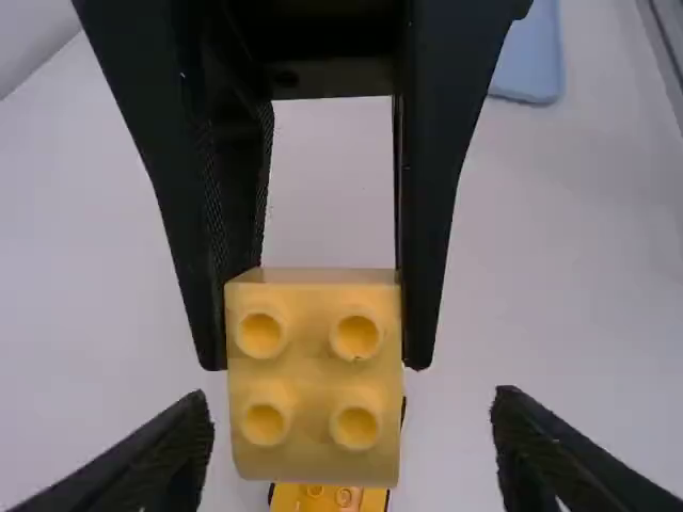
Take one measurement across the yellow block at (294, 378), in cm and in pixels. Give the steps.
Physical size: about 3.0 cm
Opposite edges: (228, 378), (401, 378)
Apparent size = 401 - 228 = 173 px
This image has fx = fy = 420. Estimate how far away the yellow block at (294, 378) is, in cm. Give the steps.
Depth = focal length * physical size / apparent size = 420 * 3.0 / 173 = 7.3 cm
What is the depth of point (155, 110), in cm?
6.5
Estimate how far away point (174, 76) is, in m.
0.064
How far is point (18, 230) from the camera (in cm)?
31.6
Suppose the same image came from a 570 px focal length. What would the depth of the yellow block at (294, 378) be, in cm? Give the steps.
Depth = focal length * physical size / apparent size = 570 * 3.0 / 173 = 9.9 cm
